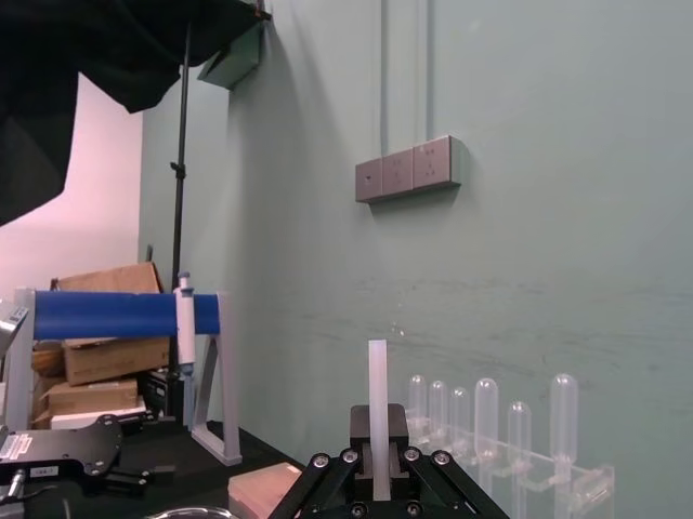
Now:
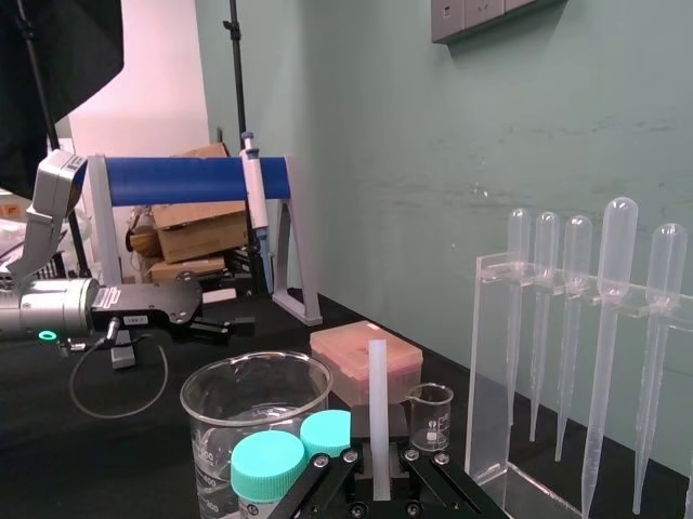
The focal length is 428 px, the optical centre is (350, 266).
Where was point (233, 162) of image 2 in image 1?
[166, 299]
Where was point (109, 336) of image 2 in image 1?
[12, 492]
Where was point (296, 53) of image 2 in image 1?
[234, 190]
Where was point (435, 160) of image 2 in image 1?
[357, 299]
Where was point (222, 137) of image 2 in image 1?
[152, 255]
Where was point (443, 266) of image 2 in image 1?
[364, 399]
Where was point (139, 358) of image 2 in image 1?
[31, 512]
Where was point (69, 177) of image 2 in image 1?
[10, 329]
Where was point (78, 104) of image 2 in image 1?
[6, 221]
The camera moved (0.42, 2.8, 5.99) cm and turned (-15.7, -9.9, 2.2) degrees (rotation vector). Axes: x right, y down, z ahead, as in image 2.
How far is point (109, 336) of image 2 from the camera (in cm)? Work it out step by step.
Same point in image 1: (12, 492)
Lens distortion: small
Without the rotation = (12, 492) rotated by (15.7, 9.9, -2.2) degrees = (147, 352)
Disparity in x = 147 − 109 = 38 px
Pixels from centre = 147 − 350 = -203 px
Depth = (focal length × move right − pixels from centre × move ahead) / disparity = (428 × 0.42 − (-203) × 5.99) / 38 = (179.76 − (-1215.97)) / 38 = 1395.73 / 38 = 36.7 cm
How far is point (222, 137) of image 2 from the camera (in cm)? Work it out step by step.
Same point in image 1: (152, 255)
Lens distortion: small
Without the rotation = (152, 255) rotated by (15.7, 9.9, -2.2) degrees = (228, 144)
Disparity in y = 144 − 137 = 7 px, too small to triangulate
Depth ≈ 226.4 cm
